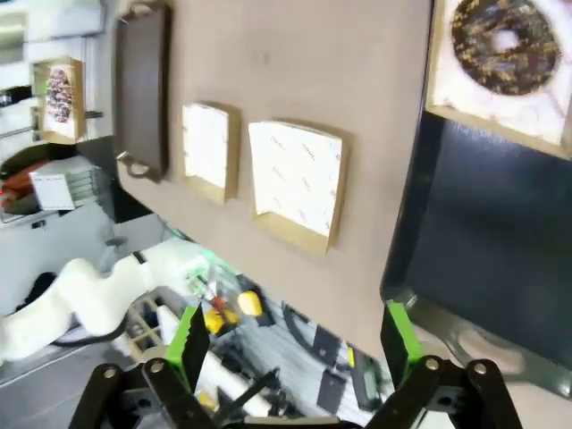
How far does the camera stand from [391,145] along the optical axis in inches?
12.42

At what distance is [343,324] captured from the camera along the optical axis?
0.432 meters

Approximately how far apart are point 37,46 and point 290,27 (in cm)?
378.5

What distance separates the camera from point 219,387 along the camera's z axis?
1.012 meters

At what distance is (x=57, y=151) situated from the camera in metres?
1.728

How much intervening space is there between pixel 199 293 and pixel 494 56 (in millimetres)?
883

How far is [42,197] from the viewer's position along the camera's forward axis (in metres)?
1.472

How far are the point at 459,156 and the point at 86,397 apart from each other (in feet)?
1.022

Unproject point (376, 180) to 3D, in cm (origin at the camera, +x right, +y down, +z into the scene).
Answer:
(9.7, -4.5, 33.8)

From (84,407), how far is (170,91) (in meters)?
0.601

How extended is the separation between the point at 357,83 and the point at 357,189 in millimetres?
118

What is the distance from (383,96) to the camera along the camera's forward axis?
30.4cm

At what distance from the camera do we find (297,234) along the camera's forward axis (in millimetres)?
427

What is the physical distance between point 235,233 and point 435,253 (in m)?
0.332

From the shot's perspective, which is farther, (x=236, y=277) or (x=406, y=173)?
(x=236, y=277)

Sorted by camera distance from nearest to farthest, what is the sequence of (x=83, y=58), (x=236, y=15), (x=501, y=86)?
(x=501, y=86), (x=236, y=15), (x=83, y=58)

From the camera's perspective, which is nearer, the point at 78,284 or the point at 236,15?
the point at 236,15

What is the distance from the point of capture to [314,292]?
1.485ft

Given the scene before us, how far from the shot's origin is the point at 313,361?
2.436 ft

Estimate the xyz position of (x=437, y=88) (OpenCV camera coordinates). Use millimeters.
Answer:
(127, -112, 237)

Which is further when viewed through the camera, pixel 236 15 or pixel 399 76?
pixel 236 15

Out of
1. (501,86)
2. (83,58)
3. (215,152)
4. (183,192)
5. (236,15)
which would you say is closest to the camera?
(501,86)

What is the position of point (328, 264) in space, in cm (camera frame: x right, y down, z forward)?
(5.5, 5.7, 42.0)
